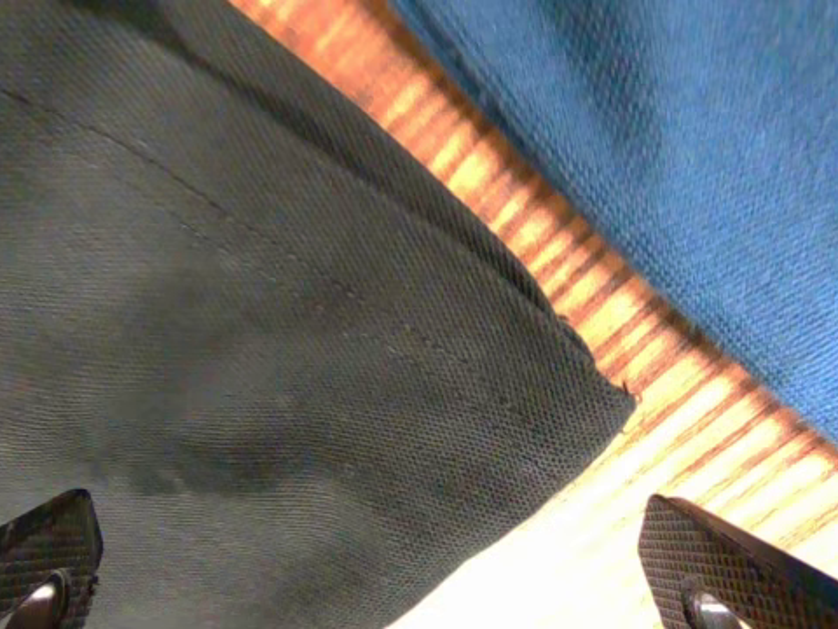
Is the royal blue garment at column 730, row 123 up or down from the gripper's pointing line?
up
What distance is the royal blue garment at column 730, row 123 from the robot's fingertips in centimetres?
8.0 cm
